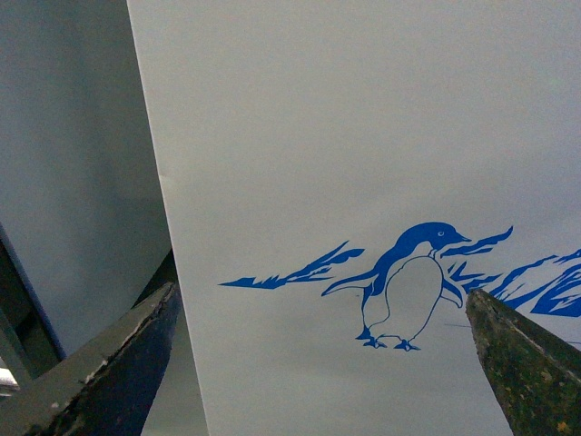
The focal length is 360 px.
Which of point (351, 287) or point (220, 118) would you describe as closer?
point (220, 118)

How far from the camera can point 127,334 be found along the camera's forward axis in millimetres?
76

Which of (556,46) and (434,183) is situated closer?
(556,46)

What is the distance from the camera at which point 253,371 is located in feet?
1.138

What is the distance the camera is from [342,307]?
0.291 m

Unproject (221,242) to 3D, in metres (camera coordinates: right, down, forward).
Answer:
(-0.051, 0.014, 0.271)

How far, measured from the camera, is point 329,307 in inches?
11.51

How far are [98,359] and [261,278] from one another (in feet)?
0.711

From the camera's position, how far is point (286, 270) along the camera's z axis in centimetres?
27.7

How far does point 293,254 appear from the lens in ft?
0.881

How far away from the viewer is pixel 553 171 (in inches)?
8.61

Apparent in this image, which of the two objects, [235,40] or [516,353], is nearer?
[516,353]

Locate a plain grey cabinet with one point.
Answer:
(64, 136)

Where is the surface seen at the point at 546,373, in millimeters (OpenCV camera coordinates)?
(52, 31, 73)

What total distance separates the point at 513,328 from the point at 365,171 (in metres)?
0.158

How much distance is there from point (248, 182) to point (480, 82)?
0.481 ft

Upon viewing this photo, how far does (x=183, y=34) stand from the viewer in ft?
0.634

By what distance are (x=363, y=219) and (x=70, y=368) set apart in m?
0.203
